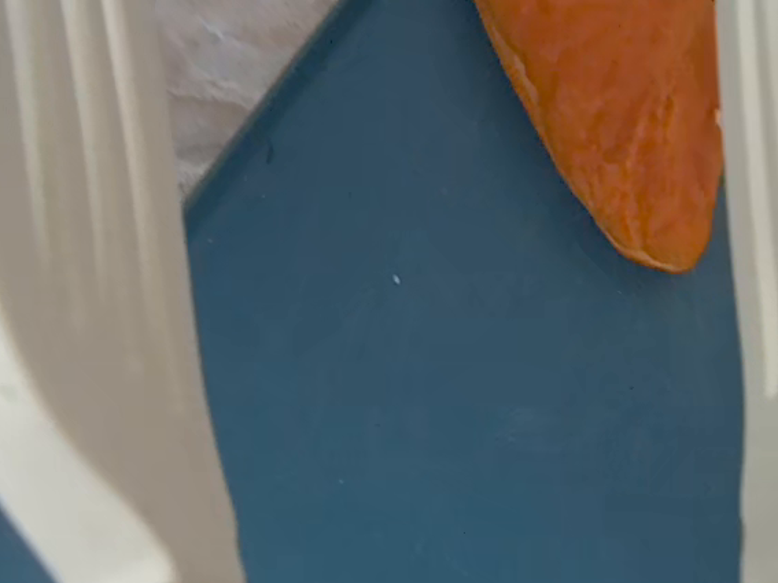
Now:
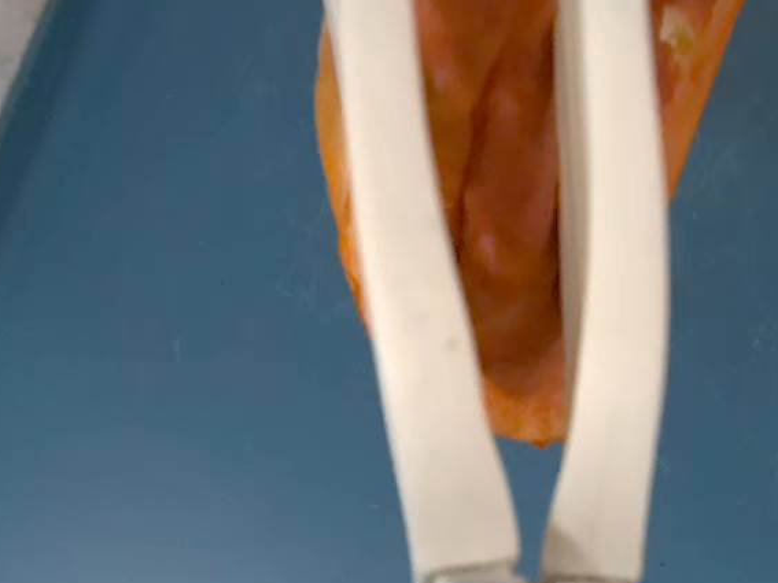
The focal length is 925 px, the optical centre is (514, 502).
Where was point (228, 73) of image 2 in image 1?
[258, 323]
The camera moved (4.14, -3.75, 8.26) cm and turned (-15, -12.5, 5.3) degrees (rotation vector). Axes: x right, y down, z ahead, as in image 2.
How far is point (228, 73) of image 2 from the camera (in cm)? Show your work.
Same point in image 1: (258, 323)
Lens distortion: small, but non-square pixels can throw off triangulation
Depth by eye ~ 22.6 cm
